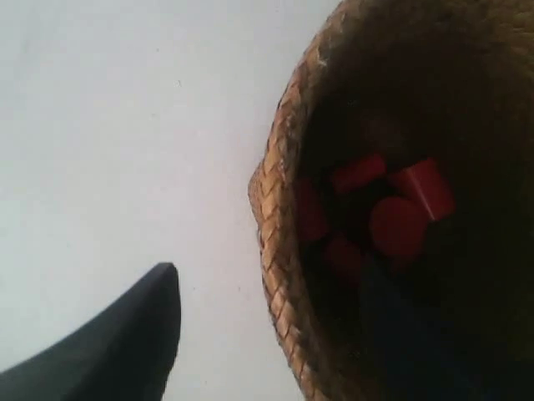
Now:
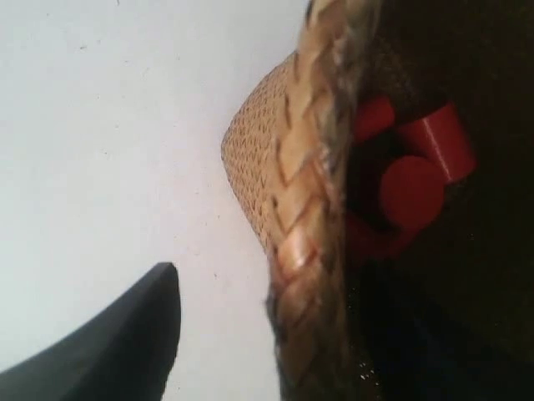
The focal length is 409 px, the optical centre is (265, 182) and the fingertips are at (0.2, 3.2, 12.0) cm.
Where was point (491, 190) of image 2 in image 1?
[469, 228]
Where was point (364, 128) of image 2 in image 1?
[361, 177]
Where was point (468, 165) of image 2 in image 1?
[448, 208]
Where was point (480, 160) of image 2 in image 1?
[457, 204]
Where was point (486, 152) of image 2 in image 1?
[464, 196]
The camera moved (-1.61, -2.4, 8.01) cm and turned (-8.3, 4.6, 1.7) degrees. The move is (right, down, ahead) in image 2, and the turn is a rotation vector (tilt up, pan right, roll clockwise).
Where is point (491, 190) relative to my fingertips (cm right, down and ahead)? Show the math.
In image 1: (469, 228)
Lens distortion: small
Corrected for the turn = (469, 228) rotated by (8.3, -4.6, -1.7) degrees = (429, 163)
Parallax in x = 429 − 491 = -62 px
Pixels from centre = 429 − 265 = 164 px
Depth = (focal length × move right − pixels from centre × move ahead) / parallax = (409 × (-1.61) − 164 × 8.01) / (-62) = (-658.49 − 1313.64) / (-62) = -1972.13 / (-62) = 31.8 cm
Right of the camera ≈ 17.4 cm
Down from the camera ≈ 0.7 cm
Offset = (right, down, depth) − fingertips = (17.4, 0.7, 31.8) − (0.2, 3.2, 12.0) = (17.2, -2.5, 19.8) cm
Between the fingers? no
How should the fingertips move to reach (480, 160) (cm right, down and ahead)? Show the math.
In image 1: (457, 204)
Lens distortion: small
Corrected for the turn = (457, 204) rotated by (8.3, -4.6, -1.7) degrees = (419, 140)
Parallax in x = 419 − 480 = -61 px
Pixels from centre = 419 − 265 = 154 px
Depth = (focal length × move right − pixels from centre × move ahead) / parallax = (409 × (-1.61) − 154 × 8.01) / (-61) = (-658.49 − 1233.54) / (-61) = -1892.03 / (-61) = 31.0 cm
Right of the camera ≈ 16.1 cm
Down from the camera ≈ -1.6 cm
Offset = (right, down, depth) − fingertips = (16.1, -1.6, 31.0) − (0.2, 3.2, 12.0) = (15.9, -4.8, 19.0) cm
Between the fingers? no
